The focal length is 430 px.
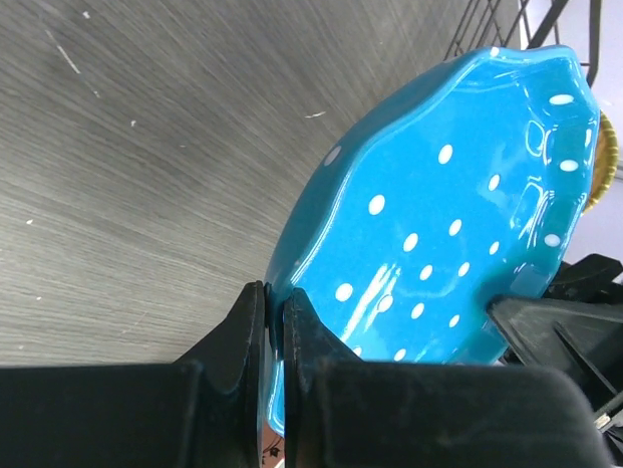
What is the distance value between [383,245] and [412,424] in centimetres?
14.8

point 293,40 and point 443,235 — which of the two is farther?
point 293,40

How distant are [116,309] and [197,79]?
15.1 cm

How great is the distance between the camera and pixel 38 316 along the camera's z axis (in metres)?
0.227

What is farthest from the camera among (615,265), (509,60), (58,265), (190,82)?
(615,265)

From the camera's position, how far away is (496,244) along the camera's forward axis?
0.759ft

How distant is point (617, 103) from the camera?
2.415 feet

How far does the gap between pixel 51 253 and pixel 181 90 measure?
11.4cm

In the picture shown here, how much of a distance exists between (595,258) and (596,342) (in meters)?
0.082

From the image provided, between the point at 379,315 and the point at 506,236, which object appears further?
the point at 506,236

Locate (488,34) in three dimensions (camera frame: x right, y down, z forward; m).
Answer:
(0.214, -0.243, 0.543)

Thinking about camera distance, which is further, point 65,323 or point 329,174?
point 65,323

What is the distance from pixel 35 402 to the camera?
30mm

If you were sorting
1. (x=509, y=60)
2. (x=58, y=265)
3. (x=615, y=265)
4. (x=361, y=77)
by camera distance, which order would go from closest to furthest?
(x=509, y=60) < (x=58, y=265) < (x=615, y=265) < (x=361, y=77)

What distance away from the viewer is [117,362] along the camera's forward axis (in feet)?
0.927

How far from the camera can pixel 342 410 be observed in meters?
0.037

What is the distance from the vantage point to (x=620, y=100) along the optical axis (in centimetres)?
72.6

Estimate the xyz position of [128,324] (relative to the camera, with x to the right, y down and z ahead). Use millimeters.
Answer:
(-122, 61, 280)

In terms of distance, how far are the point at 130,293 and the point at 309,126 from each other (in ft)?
0.608

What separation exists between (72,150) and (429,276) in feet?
0.609

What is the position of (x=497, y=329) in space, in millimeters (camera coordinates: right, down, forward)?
(107, 55, 258)

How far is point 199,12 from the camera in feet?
0.765

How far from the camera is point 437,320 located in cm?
23.4
